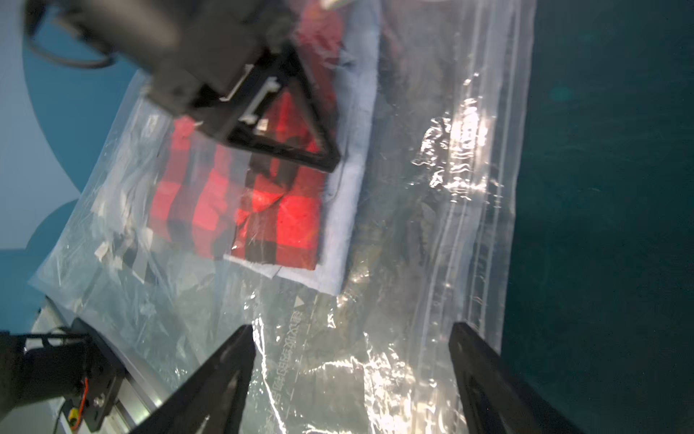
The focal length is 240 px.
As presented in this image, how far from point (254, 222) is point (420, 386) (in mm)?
188

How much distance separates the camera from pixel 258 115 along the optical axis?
14.2 cm

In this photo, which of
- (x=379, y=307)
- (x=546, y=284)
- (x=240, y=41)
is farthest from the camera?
(x=379, y=307)

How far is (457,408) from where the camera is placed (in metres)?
0.16

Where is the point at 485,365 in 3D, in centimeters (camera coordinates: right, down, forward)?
(4.2, 4.3, 7.3)

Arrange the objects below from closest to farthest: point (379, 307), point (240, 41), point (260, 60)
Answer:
point (240, 41), point (260, 60), point (379, 307)

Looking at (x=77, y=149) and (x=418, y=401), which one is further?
(x=77, y=149)

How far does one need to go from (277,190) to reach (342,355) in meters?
0.14

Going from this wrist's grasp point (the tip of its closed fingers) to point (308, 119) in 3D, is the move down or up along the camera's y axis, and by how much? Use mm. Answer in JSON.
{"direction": "up", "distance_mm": 108}

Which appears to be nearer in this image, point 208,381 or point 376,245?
point 208,381

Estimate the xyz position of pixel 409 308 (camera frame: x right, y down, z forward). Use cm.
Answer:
(4.9, 7.0, 18.6)

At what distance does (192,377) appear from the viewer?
0.07 m

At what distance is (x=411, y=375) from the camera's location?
17.4 centimetres

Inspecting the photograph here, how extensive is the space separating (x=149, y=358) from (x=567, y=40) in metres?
0.53

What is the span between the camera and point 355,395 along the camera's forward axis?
7.33 inches

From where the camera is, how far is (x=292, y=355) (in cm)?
21.9

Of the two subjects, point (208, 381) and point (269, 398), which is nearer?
point (208, 381)

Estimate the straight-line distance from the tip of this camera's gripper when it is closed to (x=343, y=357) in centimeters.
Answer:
12.0

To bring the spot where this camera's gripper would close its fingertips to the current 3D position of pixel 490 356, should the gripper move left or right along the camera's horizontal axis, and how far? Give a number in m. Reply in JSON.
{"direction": "right", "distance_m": 0.044}

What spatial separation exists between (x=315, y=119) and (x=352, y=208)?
8.1cm

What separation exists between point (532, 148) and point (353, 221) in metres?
0.15

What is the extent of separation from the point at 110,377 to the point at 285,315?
0.30 m

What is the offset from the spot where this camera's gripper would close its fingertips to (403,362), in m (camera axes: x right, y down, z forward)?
(0.042, 0.053, 0.083)

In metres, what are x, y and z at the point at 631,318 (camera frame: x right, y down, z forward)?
(0.158, 0.056, 0.134)

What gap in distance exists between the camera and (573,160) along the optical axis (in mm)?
168

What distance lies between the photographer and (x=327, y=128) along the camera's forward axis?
174 millimetres

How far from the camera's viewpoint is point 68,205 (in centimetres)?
57.5
